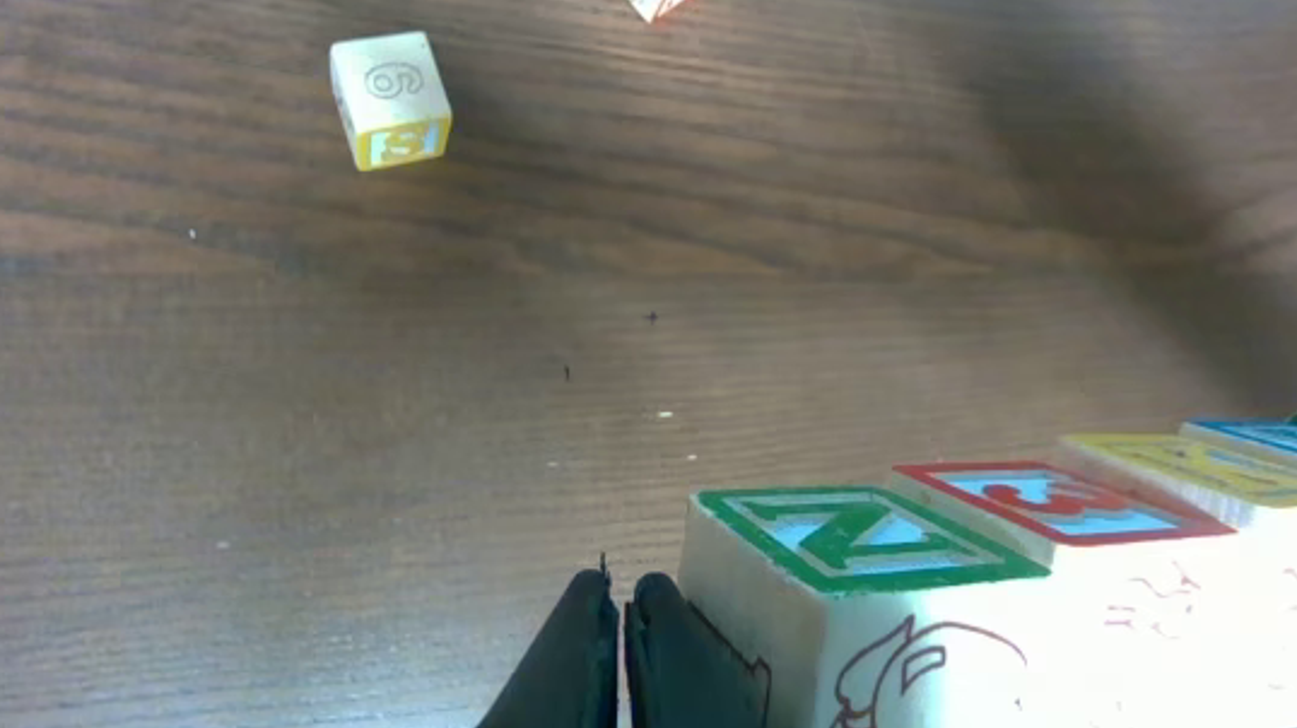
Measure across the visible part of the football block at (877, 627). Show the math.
True span ≈ 3.1 cm
Edge pixels: (714, 627), (1045, 627)
Span in pixels = 1045 − 714 = 331 px
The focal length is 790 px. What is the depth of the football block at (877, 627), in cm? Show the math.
Distance = focal length × true span / span in pixels = 790 × 3.1 / 331 = 7.4 cm
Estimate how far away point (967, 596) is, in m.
0.070
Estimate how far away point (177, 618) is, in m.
0.218
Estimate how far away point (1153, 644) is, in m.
0.078
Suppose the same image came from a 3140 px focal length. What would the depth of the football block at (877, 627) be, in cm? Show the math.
Distance = focal length × true span / span in pixels = 3140 × 3.1 / 331 = 29.4 cm
